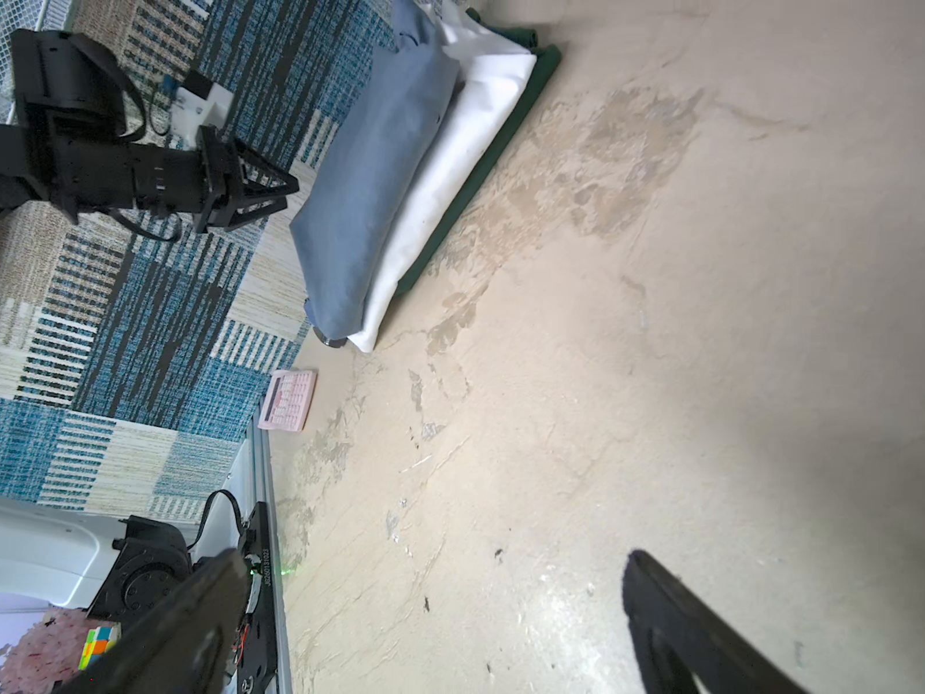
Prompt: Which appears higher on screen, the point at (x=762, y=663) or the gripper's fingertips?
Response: the gripper's fingertips

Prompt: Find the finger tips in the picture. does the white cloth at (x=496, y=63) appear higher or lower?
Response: higher

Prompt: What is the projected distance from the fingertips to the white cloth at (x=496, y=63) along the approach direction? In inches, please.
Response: 10.1 inches

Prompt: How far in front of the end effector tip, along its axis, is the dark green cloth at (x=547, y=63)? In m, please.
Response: 0.280 metres

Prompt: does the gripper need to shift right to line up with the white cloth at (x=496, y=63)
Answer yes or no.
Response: yes

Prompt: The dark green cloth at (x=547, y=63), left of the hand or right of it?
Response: right

